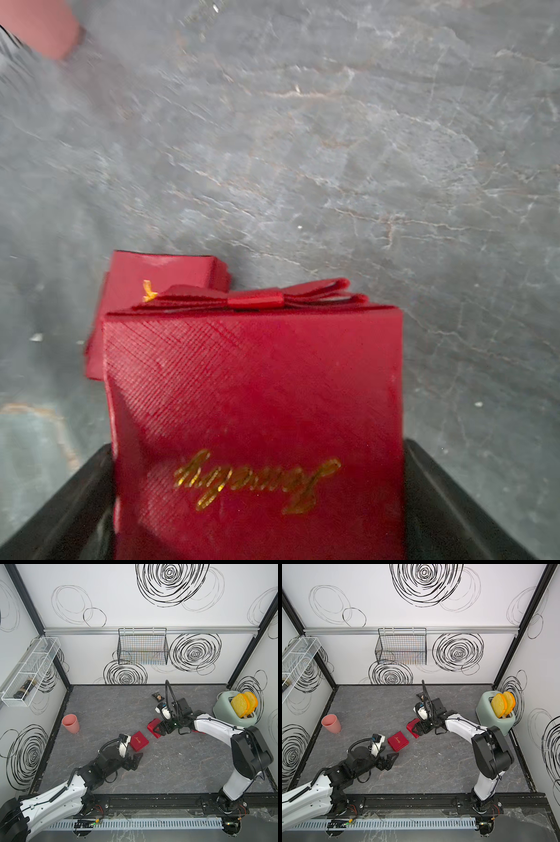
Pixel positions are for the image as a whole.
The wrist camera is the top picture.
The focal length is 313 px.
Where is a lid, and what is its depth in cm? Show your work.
Location: (254, 388)
Endpoints: (111, 424), (402, 424)
Span in pixels = 402 − 111 = 291 px
Real span ≈ 7.4 cm
Depth = focal length × real span / span in pixels = 313 × 7.4 / 291 = 8.0 cm
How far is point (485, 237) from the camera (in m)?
0.175
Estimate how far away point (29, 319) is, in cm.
29.7
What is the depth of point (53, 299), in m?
0.291
